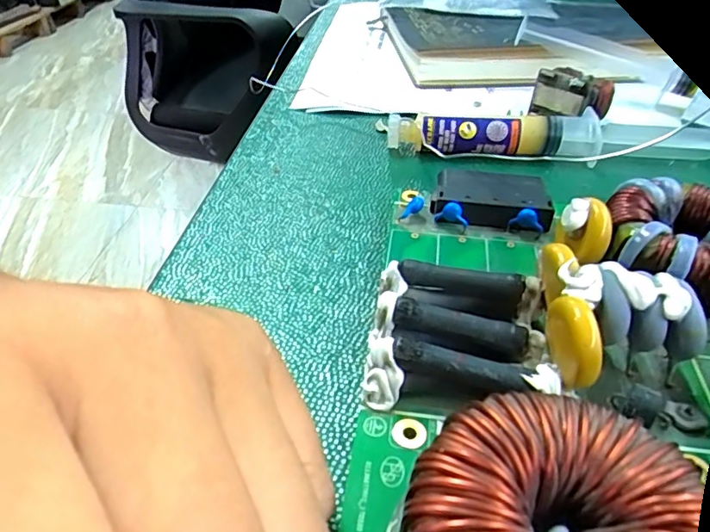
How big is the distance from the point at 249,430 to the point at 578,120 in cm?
20.6

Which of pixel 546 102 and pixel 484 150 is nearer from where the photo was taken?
pixel 484 150

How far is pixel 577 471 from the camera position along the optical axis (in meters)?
0.09

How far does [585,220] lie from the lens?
15.2 centimetres

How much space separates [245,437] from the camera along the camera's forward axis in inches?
3.98

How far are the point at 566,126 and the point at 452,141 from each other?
0.05 m

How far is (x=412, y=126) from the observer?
0.759ft

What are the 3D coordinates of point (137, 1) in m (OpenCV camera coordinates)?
(-0.373, -0.454, 0.915)

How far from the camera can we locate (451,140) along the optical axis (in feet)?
0.77

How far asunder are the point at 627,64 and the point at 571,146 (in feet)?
0.30

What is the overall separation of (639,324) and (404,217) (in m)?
0.08

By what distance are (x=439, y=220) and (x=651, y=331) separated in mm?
79

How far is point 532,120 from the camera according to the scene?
233mm

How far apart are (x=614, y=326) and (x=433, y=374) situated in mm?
45

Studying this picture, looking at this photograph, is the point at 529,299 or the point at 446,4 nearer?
the point at 529,299

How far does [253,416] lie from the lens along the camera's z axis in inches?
4.03

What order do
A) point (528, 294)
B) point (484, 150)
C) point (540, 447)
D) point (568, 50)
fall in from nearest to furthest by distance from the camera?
1. point (540, 447)
2. point (528, 294)
3. point (484, 150)
4. point (568, 50)

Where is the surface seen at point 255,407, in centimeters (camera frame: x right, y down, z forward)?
(-1.9, 2.7, 10.2)

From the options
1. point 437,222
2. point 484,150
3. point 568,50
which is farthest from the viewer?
point 568,50

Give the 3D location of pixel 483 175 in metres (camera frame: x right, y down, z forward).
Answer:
(0.060, -0.042, 0.247)

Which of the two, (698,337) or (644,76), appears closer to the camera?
(698,337)

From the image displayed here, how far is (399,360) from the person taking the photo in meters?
0.12

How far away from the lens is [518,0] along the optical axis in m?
0.38
